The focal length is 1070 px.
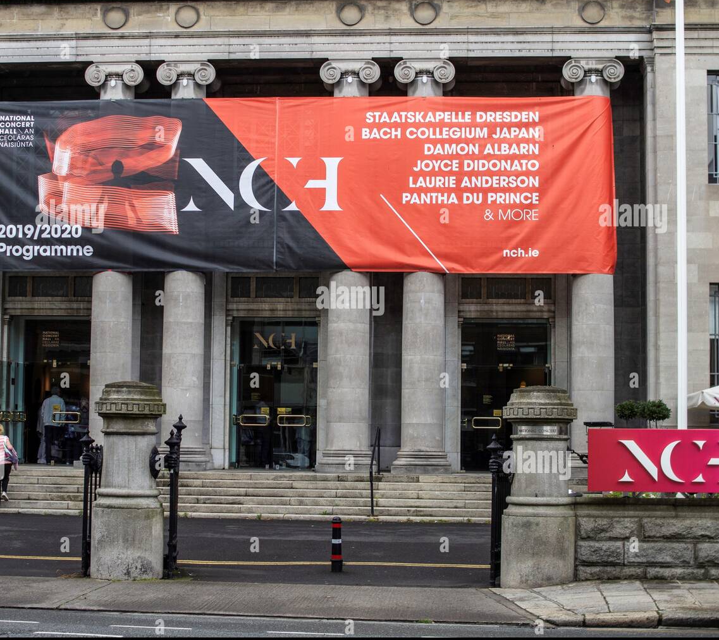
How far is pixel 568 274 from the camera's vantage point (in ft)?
96.0

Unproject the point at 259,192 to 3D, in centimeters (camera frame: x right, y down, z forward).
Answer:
(-266, -339, 2852)

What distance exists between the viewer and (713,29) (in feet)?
93.6

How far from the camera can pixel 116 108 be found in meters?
29.2

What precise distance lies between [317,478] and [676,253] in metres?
11.1

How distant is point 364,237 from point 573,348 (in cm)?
628

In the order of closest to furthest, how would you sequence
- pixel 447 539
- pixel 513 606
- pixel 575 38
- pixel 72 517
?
1. pixel 513 606
2. pixel 447 539
3. pixel 72 517
4. pixel 575 38

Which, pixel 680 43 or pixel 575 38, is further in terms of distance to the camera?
pixel 575 38

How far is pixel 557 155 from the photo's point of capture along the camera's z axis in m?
28.3

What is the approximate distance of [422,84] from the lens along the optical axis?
28974 mm

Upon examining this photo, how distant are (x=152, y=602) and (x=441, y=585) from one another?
426 centimetres

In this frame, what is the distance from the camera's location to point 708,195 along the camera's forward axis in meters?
28.6

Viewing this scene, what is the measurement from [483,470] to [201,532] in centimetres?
1133

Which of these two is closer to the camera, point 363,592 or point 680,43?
point 363,592

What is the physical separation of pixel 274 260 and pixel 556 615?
1730 cm

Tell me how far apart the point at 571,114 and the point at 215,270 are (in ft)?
33.9

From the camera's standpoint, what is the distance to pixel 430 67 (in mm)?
28901

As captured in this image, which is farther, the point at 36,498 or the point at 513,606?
the point at 36,498

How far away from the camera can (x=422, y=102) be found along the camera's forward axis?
28.6 m

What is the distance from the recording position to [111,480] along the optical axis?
49.9ft

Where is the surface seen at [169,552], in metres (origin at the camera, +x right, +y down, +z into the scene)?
(-2.77, 3.39, 15.55)

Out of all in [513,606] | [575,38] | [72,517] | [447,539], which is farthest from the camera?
[575,38]
